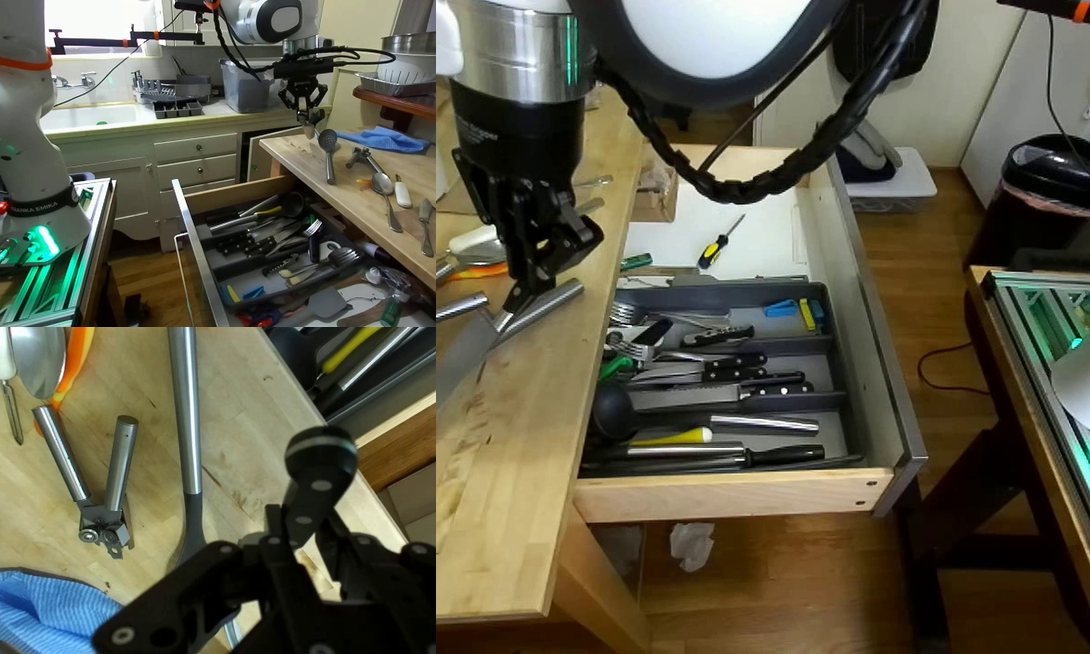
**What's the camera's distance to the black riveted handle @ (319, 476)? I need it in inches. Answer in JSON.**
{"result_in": 4.5}

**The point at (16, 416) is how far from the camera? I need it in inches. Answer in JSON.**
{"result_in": 14.1}

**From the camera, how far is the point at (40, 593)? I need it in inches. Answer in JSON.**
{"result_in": 18.4}

